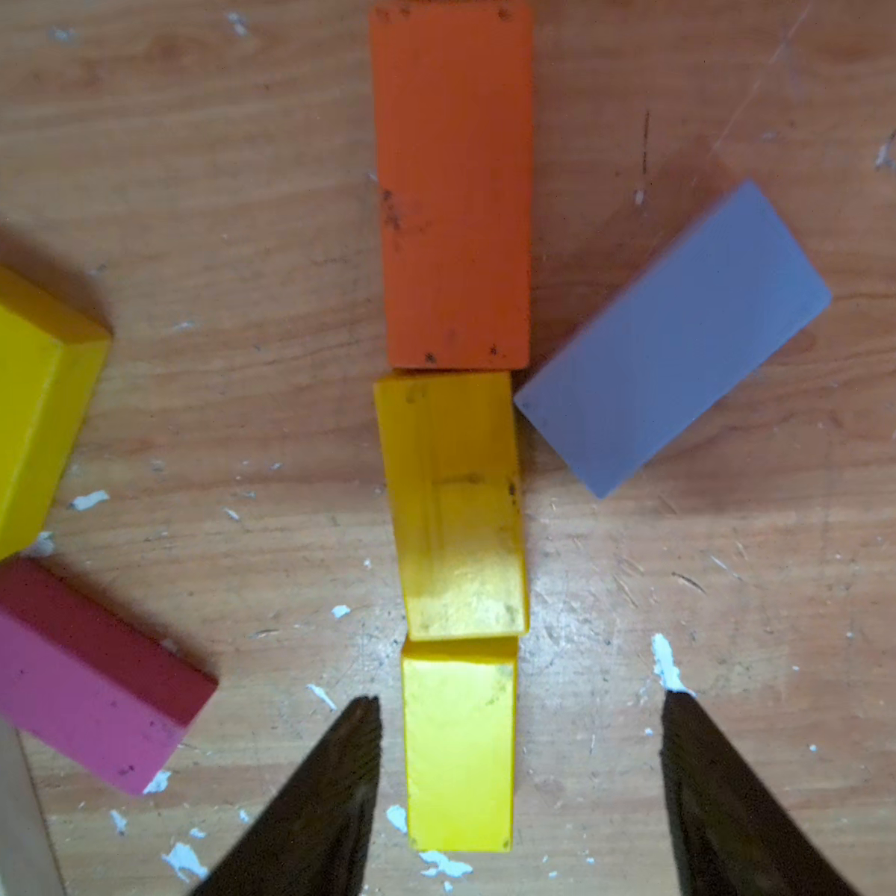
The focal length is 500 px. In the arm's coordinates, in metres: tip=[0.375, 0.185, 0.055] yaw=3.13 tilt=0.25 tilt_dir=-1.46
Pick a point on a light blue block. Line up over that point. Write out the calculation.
Light blue block: pixel (671, 337)
Where the gripper would land: (530, 635)
Error right in the picture ~ 0.027 m
Error up in the picture ~ 0.066 m
Picture right, in the arm's axes = (cos(yaw), sin(yaw)) = (cos(3.13), sin(3.13)) = (-1.000, 0.012)
Picture up, in the arm's axes = (-sin(yaw), cos(yaw)) = (-0.012, -1.000)
Move = error right * picture right + error up * picture up = 0.027 * (-1.000, 0.012) + 0.066 * (-0.012, -1.000) = (-0.028, -0.066) m
Target = tip + move = (0.375, 0.185) + (-0.028, -0.066) = (0.347, 0.119) m
Length of the move = sqrt((-0.028)**2 + (-0.066)**2) = 0.072 m
Lined up before the move (within 0.02 m)? 0.072 >= 0.02, so no
